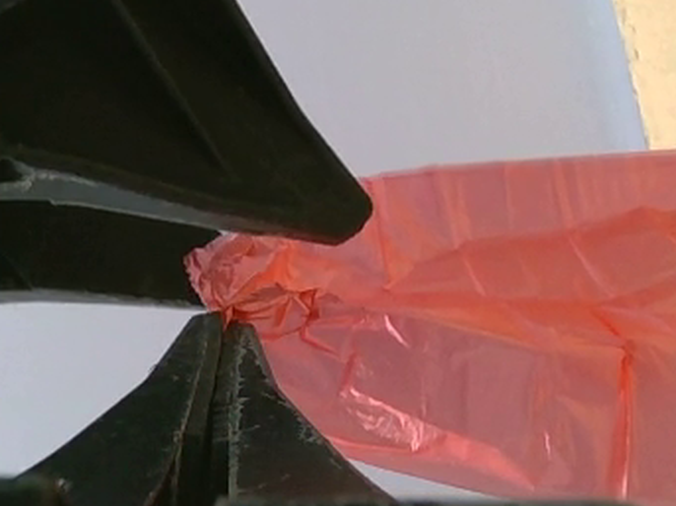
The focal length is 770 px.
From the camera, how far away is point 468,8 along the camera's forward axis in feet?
2.154

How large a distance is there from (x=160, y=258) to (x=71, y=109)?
0.079 meters

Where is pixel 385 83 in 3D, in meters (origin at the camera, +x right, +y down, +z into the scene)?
(0.039, -0.143, 0.647)

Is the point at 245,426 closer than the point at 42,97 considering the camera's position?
Yes

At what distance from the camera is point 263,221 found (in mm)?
161

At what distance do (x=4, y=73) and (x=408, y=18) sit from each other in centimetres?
55.3

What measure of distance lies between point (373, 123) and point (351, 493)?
584 millimetres

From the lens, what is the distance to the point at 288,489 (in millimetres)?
75

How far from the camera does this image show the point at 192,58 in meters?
0.163

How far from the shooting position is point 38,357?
1.935 ft

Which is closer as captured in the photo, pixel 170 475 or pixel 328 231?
pixel 170 475

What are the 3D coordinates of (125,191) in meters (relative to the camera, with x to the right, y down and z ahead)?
(-0.042, -0.012, 0.147)

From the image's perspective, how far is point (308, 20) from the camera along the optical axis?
65.2cm

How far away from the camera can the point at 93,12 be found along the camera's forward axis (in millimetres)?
149

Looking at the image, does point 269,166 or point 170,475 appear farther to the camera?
point 269,166

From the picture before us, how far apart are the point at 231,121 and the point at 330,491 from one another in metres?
0.104

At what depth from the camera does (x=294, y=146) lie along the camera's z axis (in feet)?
0.554
